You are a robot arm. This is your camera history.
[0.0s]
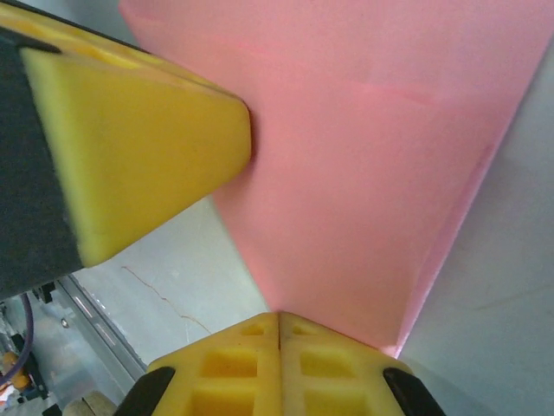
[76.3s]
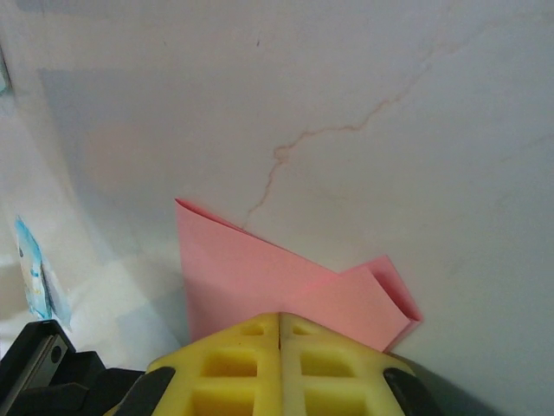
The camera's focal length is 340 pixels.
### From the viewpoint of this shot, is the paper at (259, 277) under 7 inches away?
Yes

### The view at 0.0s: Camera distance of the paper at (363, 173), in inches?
About 2.5 inches

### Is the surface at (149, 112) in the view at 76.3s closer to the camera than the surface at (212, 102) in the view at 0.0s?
No

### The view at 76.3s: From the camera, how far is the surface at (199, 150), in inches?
About 3.9 inches

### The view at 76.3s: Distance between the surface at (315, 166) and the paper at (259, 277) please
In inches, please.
About 1.6 inches

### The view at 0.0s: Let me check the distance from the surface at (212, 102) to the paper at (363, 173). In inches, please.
About 1.3 inches

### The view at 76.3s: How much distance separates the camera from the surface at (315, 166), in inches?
About 2.8 inches

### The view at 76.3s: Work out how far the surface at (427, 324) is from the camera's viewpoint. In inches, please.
About 2.5 inches

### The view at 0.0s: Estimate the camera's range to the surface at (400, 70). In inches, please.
About 2.1 inches

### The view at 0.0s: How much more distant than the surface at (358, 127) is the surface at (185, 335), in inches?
About 3.2 inches

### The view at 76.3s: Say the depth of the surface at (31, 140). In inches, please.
About 10.4 inches

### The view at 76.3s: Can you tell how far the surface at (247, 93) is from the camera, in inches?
About 3.1 inches

